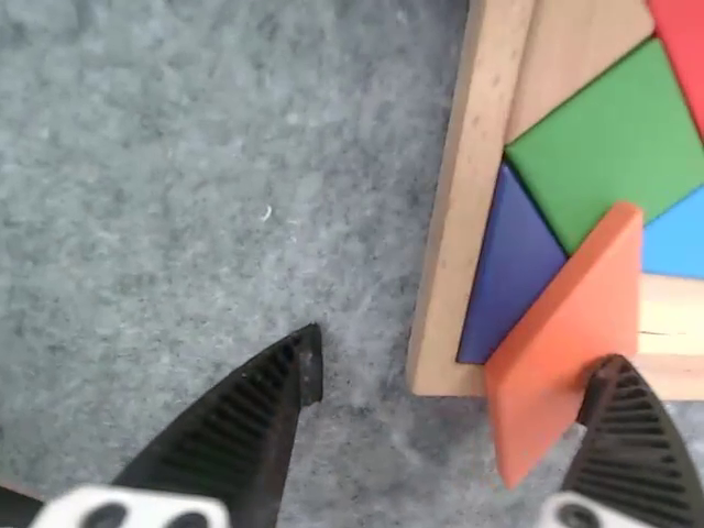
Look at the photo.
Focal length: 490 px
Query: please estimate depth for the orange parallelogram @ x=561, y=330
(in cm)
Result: 10.5 centimeters
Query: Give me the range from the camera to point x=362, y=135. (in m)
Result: 0.104 meters
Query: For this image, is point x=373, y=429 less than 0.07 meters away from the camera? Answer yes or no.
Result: No
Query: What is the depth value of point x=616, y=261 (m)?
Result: 0.101 meters
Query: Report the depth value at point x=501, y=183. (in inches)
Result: 4.1 inches
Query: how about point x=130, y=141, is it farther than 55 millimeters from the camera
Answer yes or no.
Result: Yes
